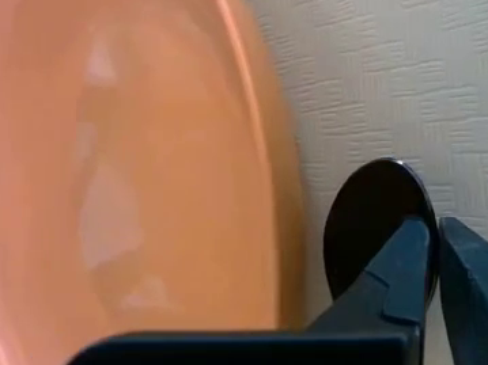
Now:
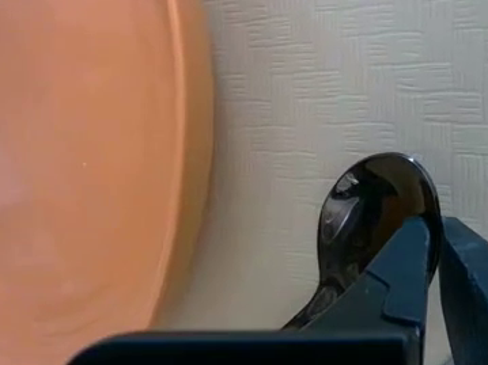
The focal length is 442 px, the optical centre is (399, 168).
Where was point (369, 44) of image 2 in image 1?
[448, 140]
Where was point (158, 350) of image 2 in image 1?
on the gripper
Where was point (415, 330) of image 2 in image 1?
on the gripper
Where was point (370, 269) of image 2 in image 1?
on the gripper
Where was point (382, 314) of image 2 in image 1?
on the gripper
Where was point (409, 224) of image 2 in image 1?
on the gripper
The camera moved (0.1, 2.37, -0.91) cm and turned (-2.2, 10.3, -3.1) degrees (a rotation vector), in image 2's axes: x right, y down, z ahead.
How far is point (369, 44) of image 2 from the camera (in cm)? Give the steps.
In image 1: (448, 140)
Lens distortion: small
With the camera's turn undone = (448, 140) rotated by (2.2, -10.3, 3.1) degrees = (370, 124)
Parallax in y = 124 - 44 = 80 px
Pixels from centre = 124 - 168 = -44 px
Depth = (focal length * move down - pixels from centre * move ahead) / parallax = (442 * 2.37 - (-44) * (-0.91)) / 80 = (1047.54 - 40.04) / 80 = 1007.5 / 80 = 12.6 cm
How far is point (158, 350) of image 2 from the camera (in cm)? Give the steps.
In image 1: it moves with the camera, so can't triangulate
Estimated depth: about 3.3 cm
